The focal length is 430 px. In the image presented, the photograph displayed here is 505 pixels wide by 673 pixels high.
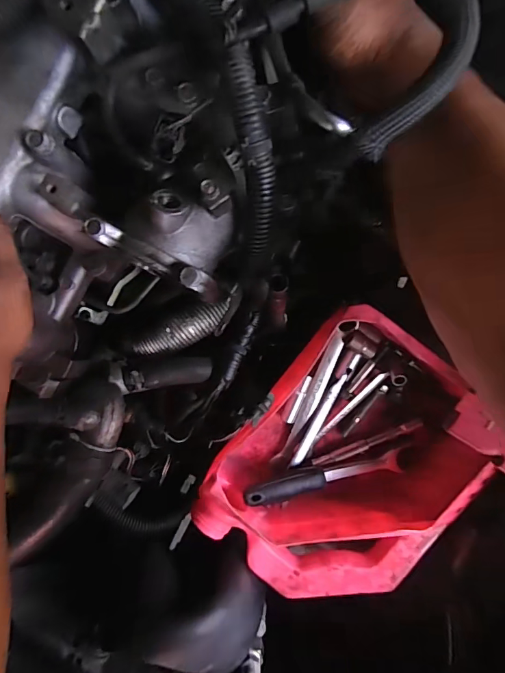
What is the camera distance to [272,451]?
0.49 metres

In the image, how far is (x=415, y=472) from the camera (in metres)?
0.48

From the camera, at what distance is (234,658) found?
1.313 feet

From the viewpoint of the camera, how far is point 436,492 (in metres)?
0.46

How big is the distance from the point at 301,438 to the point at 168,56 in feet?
1.22

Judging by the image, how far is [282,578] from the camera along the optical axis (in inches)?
16.67

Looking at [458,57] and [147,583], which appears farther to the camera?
[147,583]

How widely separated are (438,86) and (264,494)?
376mm

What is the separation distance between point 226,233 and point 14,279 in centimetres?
13.3

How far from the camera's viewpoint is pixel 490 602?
400 millimetres

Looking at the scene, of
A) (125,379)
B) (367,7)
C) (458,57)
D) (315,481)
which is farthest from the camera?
(315,481)

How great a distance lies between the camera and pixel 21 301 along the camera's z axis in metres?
0.26

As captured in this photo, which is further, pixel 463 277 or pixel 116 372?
pixel 116 372

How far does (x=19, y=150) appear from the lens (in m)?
0.27

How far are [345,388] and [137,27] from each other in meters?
0.37

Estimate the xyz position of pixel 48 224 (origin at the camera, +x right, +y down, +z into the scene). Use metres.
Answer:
(-0.143, -0.079, 0.302)

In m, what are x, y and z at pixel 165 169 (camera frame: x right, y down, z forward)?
(-0.058, -0.112, 0.286)

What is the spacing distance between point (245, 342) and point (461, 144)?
0.25m

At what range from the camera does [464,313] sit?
0.22 metres

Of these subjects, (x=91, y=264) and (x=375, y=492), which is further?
(x=375, y=492)

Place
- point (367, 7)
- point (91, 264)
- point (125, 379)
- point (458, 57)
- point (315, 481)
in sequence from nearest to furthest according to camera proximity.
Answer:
point (458, 57) < point (367, 7) < point (91, 264) < point (125, 379) < point (315, 481)

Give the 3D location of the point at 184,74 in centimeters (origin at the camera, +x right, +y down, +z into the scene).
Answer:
(-4.3, -16.7, 27.3)

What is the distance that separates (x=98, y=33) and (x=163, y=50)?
39 mm
